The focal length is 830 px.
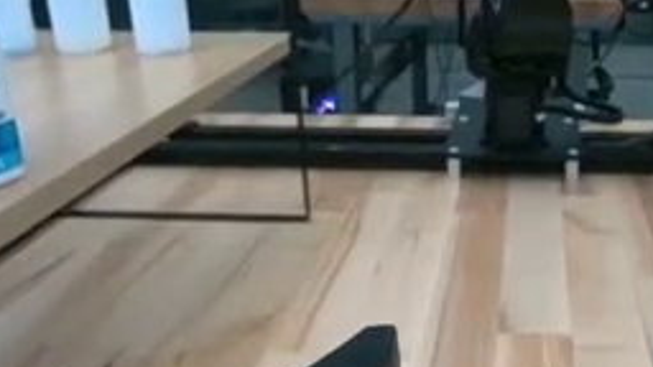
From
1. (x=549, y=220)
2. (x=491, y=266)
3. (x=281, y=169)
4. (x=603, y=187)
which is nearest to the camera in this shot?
(x=491, y=266)

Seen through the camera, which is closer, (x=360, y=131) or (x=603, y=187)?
(x=603, y=187)

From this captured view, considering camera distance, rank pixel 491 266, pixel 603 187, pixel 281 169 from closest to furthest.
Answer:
pixel 491 266, pixel 603 187, pixel 281 169

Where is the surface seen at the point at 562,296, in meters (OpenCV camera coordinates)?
(0.154, 0.074, 0.520)

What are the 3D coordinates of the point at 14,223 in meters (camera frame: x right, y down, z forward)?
(-0.107, 0.014, 0.314)

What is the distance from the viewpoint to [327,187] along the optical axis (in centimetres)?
75.1

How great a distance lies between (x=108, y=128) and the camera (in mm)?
403

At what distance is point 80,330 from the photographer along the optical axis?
1.760ft

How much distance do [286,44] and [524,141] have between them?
25.3 cm

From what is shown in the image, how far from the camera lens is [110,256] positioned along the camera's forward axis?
0.642 metres

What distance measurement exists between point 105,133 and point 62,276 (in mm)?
251

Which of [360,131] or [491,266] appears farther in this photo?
[360,131]

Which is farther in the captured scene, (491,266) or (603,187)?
(603,187)

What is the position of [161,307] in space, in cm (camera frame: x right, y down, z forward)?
(-10.2, 8.0, 55.3)

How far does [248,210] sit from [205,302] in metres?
0.162

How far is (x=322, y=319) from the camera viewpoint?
519 mm

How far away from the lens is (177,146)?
0.846 m

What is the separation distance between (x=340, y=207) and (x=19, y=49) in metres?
0.262

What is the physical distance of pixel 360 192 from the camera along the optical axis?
2.399 ft

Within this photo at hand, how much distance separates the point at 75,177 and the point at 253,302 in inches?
8.64

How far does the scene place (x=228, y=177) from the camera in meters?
0.792

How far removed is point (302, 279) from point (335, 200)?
15.4cm

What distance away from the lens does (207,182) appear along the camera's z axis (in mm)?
787
